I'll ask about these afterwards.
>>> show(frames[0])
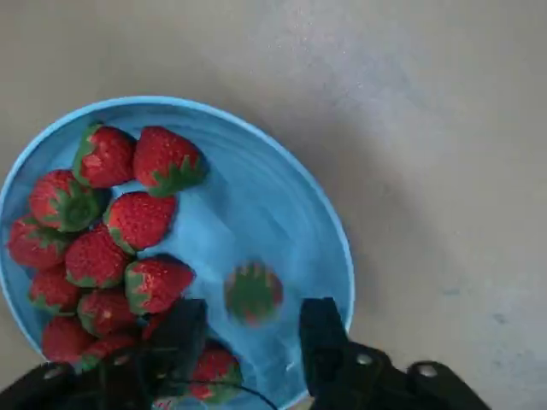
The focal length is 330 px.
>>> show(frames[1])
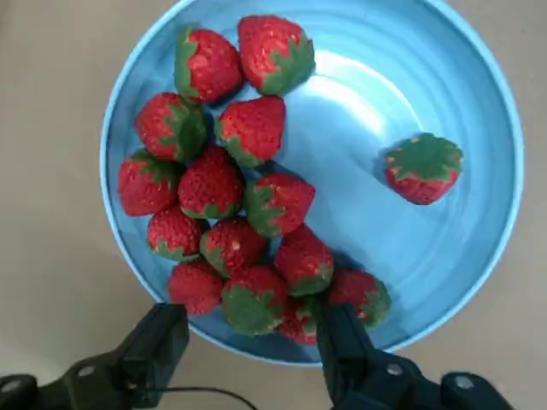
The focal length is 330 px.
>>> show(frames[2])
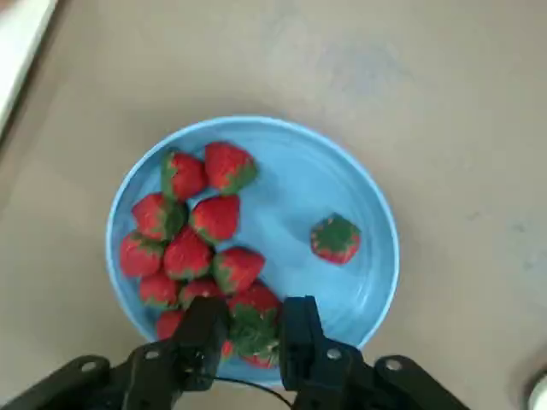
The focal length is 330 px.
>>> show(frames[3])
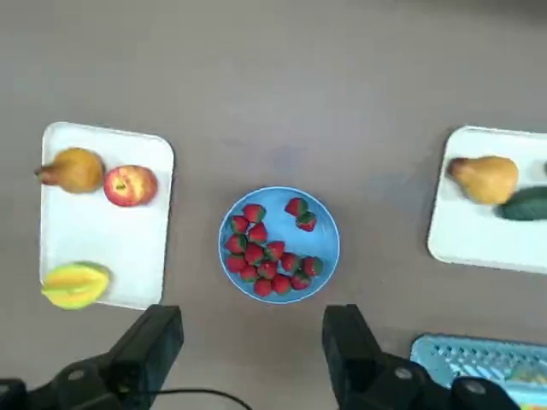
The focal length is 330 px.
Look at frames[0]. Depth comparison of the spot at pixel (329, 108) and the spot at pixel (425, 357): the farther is the spot at pixel (425, 357).
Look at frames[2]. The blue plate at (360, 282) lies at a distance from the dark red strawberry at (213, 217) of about 0.12 m.
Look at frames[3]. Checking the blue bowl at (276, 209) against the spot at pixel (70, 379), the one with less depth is the spot at pixel (70, 379).
